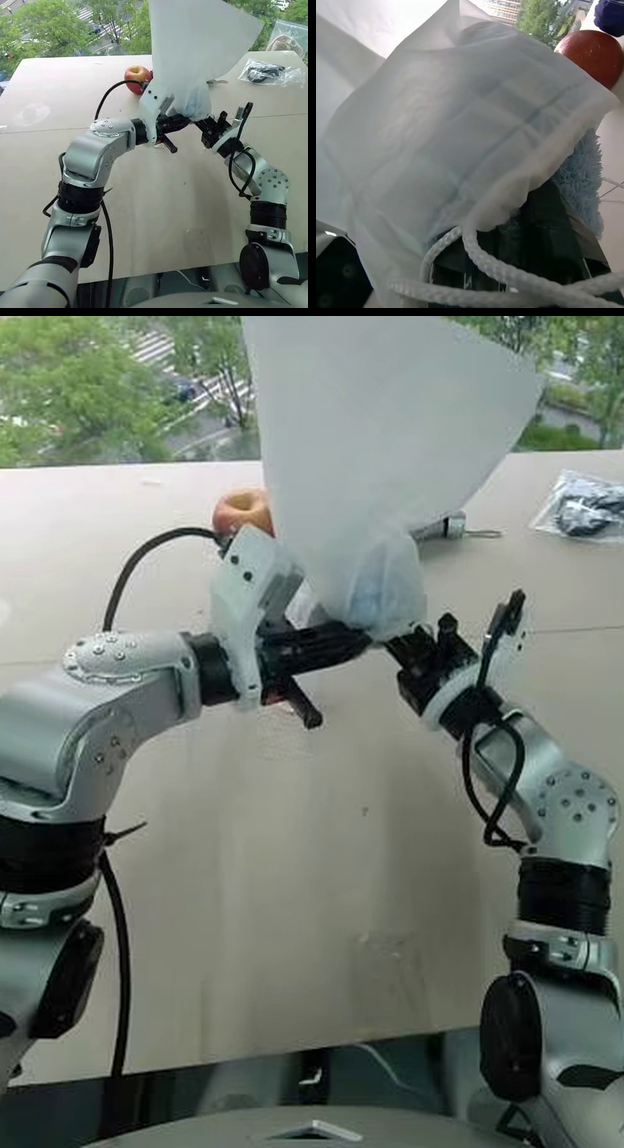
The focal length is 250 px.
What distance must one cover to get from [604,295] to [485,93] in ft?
0.205

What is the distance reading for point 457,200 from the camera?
6.7cm

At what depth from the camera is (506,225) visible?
2.44 inches

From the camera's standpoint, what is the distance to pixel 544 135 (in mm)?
72

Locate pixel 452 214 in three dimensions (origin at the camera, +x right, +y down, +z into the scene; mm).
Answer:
(-5, 16, 67)

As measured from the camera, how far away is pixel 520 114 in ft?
0.252

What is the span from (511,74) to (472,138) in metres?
0.030

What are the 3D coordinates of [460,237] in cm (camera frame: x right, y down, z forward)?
(-0.2, 1.9, 5.9)

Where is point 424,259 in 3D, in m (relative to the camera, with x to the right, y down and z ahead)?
(-0.011, 0.025, 0.061)

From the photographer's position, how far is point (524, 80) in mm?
86

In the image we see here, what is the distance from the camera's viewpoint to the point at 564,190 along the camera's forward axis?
9.0 cm

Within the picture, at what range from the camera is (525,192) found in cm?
6.4

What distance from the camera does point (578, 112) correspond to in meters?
0.079

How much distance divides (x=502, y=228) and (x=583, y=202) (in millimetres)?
42

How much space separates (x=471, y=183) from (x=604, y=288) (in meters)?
0.038

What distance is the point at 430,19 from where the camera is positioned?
0.441 ft
